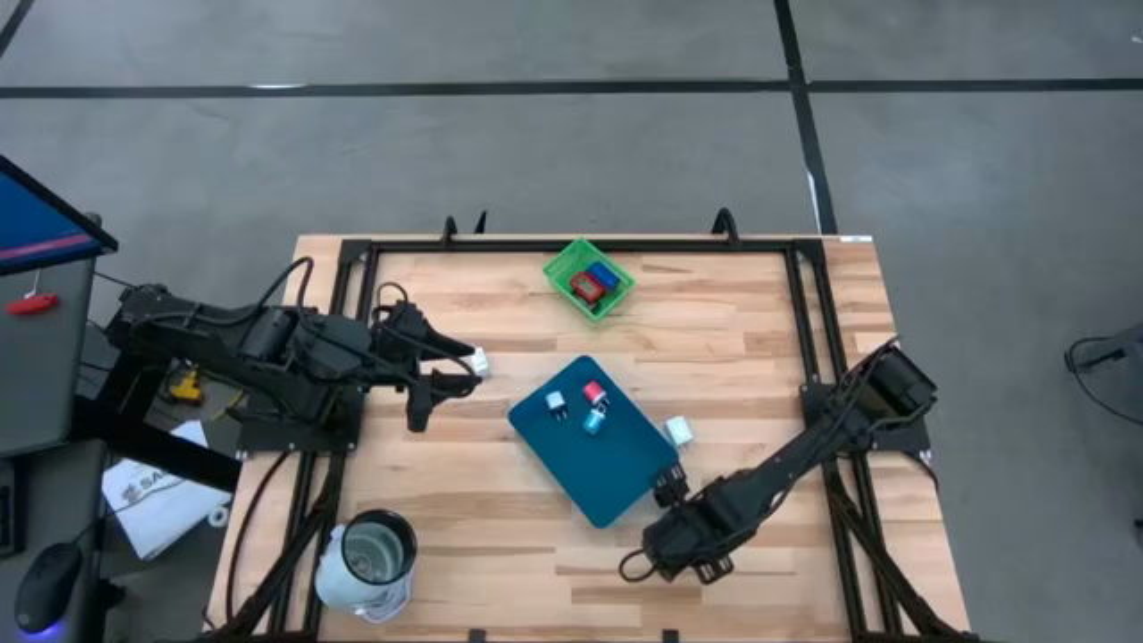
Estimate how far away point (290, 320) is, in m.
0.65
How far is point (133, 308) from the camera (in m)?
0.68
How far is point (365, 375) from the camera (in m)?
0.67
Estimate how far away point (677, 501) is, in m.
0.87
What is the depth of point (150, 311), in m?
0.67
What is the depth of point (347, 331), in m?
0.60
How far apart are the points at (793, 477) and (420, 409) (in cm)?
43.8
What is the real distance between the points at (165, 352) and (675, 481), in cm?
74.4
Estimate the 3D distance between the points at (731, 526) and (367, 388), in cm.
47.5
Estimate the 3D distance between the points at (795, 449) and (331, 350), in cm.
52.8
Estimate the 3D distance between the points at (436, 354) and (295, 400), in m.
0.28
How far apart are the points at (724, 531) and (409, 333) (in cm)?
45.0
